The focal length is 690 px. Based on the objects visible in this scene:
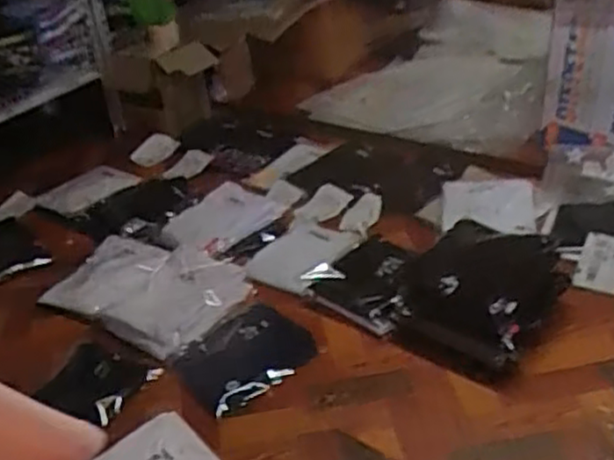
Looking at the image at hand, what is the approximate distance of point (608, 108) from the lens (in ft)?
6.841

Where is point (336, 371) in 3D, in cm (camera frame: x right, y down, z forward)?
(6.4, 30.8, 150.1)

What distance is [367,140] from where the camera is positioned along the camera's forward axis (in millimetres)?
2283

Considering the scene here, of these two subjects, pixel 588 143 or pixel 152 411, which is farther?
pixel 588 143

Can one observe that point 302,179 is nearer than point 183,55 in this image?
Yes

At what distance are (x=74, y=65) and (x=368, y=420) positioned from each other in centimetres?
186.4

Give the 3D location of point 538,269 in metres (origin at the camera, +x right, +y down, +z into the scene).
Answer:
(0.504, 0.086, 1.518)

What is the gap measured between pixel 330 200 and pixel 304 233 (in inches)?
8.75

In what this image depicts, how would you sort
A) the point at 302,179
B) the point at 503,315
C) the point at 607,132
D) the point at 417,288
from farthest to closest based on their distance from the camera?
1. the point at 302,179
2. the point at 607,132
3. the point at 417,288
4. the point at 503,315

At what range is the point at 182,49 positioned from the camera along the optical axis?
2578 mm

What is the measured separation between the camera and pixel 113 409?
1462 mm

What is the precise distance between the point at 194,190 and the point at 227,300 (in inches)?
25.24

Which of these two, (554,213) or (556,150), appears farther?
(556,150)

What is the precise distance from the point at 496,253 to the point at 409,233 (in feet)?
1.049

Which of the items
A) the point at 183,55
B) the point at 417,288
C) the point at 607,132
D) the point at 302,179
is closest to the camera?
the point at 417,288

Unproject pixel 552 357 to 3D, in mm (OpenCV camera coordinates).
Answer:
(508, 266, 1440)

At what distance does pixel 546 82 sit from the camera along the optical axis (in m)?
2.171

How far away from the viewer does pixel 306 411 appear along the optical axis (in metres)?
1.411

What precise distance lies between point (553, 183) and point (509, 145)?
0.233m

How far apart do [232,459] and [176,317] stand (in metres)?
0.441

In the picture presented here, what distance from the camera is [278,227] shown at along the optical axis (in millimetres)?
1975

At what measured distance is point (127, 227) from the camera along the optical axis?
2027mm

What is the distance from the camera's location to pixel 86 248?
2.073 meters
